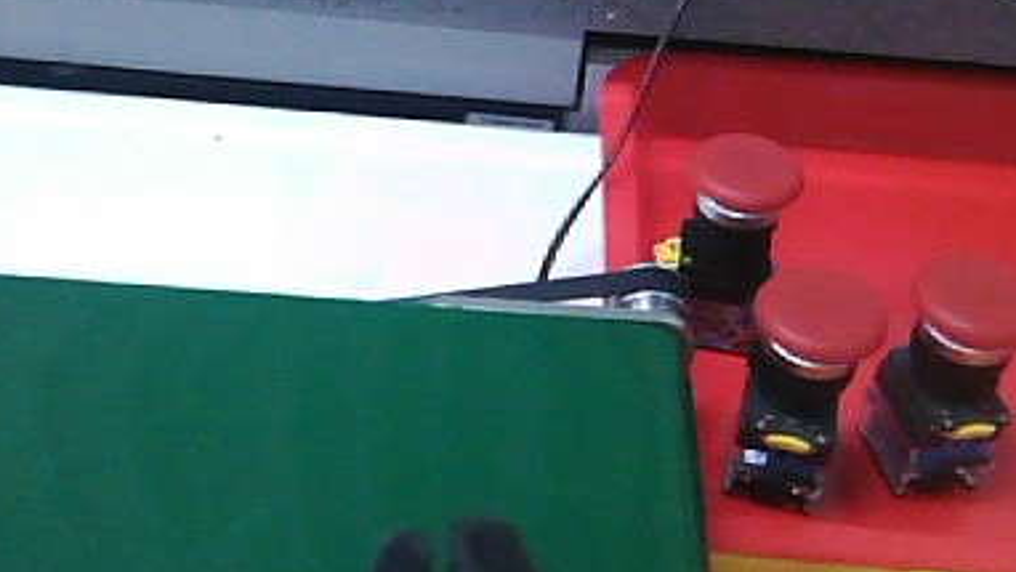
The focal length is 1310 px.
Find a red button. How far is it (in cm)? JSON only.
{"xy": [817, 315], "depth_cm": 38.2}
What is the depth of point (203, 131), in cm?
56.3
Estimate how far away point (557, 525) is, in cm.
33.6
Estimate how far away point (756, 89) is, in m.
0.548
